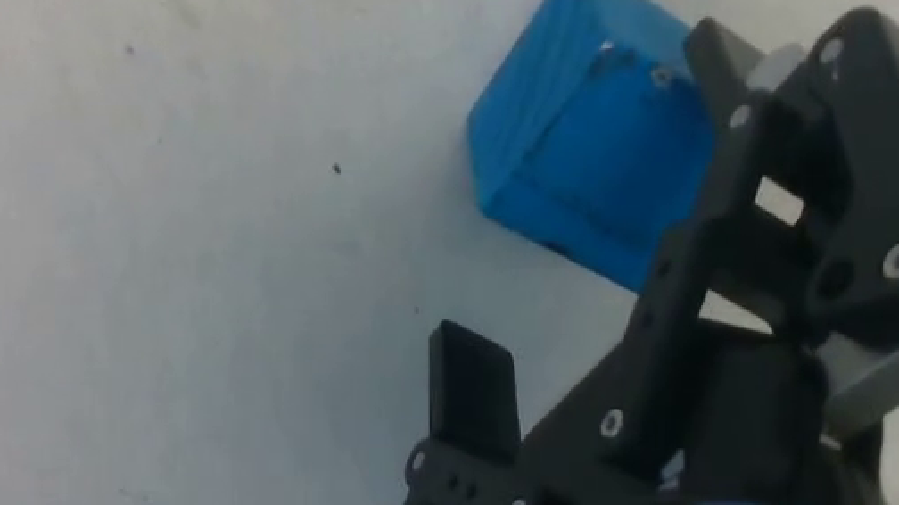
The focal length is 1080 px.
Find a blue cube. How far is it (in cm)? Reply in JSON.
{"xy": [591, 129], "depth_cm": 23.2}
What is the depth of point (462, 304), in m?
0.320
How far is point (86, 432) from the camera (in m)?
0.343
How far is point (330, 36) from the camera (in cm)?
26.7
